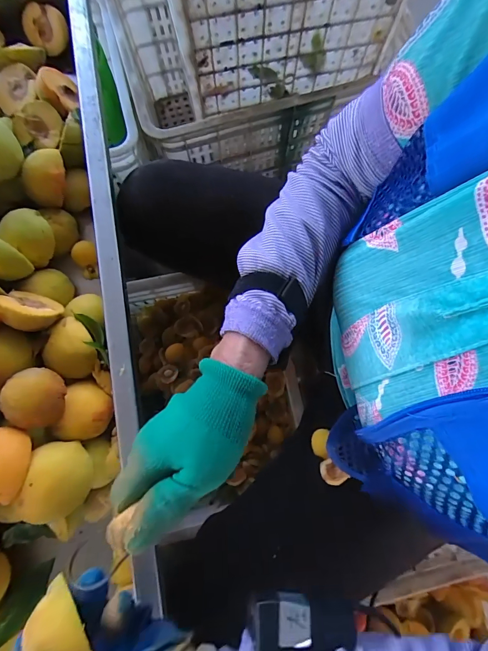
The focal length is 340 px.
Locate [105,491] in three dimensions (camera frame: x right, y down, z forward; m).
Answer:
(-0.136, 0.163, 0.353)

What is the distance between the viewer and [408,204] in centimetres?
21.5

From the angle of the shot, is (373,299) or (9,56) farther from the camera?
(9,56)

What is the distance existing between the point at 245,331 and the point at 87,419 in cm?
19.0

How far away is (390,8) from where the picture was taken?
0.471m

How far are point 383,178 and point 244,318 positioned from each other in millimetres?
153

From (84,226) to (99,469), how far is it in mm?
268

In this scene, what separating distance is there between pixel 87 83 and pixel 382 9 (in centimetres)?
42.6

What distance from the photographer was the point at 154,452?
0.738ft

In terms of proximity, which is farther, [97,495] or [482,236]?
[97,495]

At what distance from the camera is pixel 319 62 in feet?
1.754

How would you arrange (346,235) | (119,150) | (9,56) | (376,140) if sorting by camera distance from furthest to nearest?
(119,150)
(9,56)
(346,235)
(376,140)

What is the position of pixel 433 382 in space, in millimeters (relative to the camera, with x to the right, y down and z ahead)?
(114, 34, 204)

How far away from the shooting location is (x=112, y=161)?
21.89 inches

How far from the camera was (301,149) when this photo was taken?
0.695m

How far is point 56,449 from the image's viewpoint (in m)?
0.318

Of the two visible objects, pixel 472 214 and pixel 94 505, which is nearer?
pixel 472 214

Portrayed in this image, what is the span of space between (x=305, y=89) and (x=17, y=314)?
1.886 feet

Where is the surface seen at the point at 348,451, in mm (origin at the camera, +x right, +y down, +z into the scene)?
(103, 123, 342)

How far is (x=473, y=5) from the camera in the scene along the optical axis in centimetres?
16.9

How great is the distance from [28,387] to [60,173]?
0.724ft

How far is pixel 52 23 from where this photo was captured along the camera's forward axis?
1.318 feet

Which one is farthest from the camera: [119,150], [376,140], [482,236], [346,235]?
[119,150]
